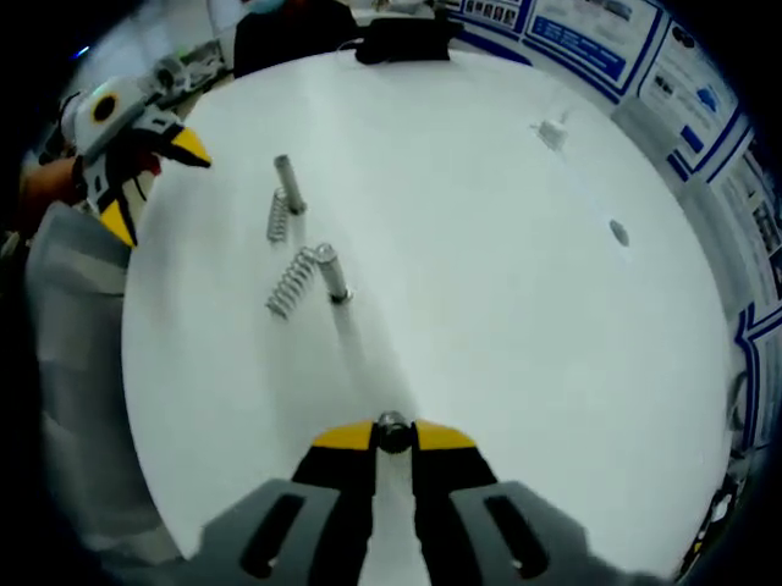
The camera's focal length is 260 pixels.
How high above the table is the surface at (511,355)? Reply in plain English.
It's 0 cm up.

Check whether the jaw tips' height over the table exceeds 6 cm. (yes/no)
no

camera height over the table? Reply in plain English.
It's 17 cm up.

